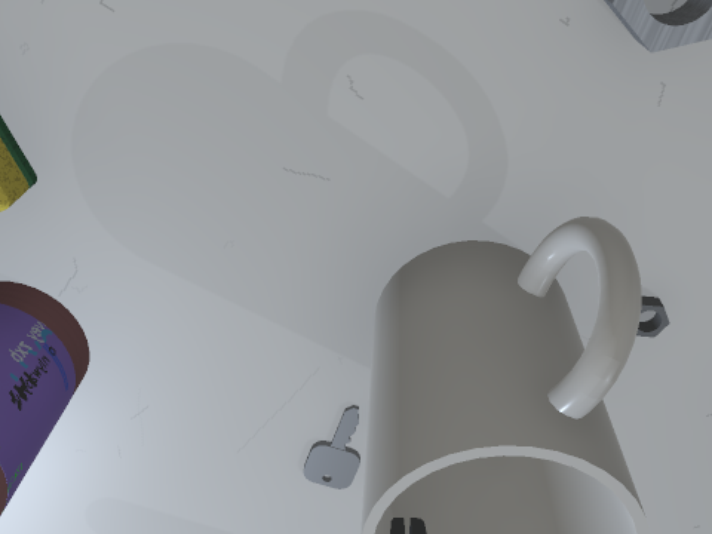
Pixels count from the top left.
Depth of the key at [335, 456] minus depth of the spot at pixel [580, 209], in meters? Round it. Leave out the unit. 0.05
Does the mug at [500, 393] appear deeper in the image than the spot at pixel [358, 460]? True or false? false
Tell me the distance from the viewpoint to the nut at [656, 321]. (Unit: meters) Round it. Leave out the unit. 0.28
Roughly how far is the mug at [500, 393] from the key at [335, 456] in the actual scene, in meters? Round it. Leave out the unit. 0.14
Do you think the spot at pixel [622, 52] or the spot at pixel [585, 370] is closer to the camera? spot at pixel [585, 370]
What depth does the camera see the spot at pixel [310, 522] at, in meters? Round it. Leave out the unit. 0.34
